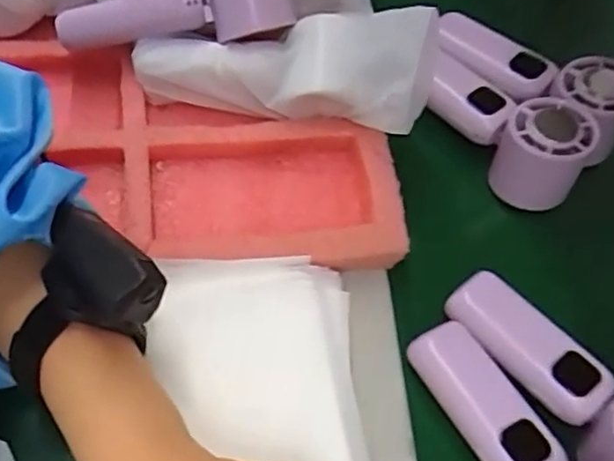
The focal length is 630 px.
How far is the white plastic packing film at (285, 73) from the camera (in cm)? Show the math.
Opposite edges: (135, 69), (432, 69)
Actual size ≈ 19.6 cm
Apparent size = 432 - 135 = 297 px
Distance = focal length × actual size / apparent size = 630 × 19.6 / 297 = 41.6 cm
